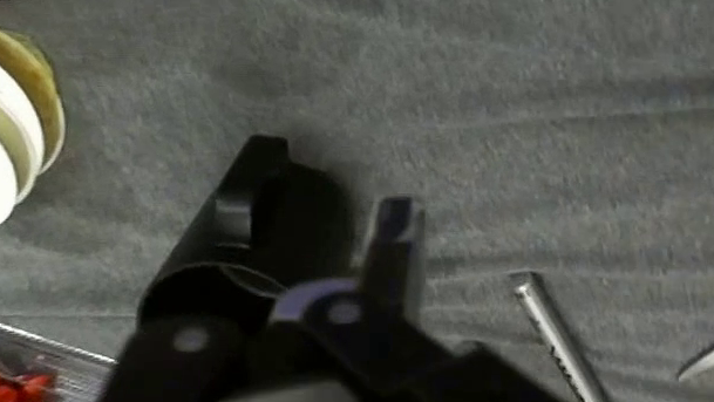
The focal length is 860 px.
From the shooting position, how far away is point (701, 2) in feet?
1.243

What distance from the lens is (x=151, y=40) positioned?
453 millimetres

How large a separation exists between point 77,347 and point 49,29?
0.700ft

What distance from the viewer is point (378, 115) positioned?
1.470 ft

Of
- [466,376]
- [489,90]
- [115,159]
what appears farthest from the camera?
[115,159]

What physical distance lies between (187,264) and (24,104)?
0.440 feet

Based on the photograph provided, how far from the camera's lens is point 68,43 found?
46.3 cm

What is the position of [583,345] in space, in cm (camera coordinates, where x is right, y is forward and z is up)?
(13.4, 50.2, -8.6)

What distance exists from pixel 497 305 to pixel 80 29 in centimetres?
26.7

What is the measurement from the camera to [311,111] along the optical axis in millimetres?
456

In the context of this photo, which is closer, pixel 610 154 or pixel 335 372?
pixel 335 372

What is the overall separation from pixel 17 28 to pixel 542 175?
278mm

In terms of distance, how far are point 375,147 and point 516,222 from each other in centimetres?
8.7

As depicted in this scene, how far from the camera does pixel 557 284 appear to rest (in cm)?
48.3

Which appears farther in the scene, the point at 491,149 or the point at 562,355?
the point at 562,355

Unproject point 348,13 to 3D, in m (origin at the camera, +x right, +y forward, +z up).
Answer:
(-0.004, 0.422, 0.092)

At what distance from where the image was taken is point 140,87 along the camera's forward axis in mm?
469

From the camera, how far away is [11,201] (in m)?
0.472

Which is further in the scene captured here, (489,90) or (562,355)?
(562,355)

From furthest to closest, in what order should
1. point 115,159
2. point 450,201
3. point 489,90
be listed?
point 115,159 → point 450,201 → point 489,90

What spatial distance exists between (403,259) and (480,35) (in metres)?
0.299

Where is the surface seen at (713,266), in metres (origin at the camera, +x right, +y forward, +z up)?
(0.196, 0.454, -0.037)

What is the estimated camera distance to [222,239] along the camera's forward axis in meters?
0.402
